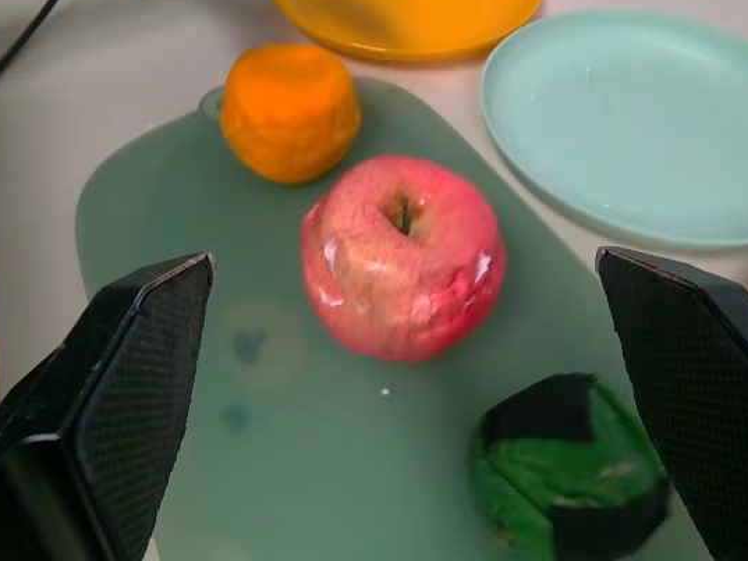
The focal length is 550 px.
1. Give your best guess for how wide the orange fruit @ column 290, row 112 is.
6.9 cm
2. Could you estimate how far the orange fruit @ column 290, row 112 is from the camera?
25.6 cm
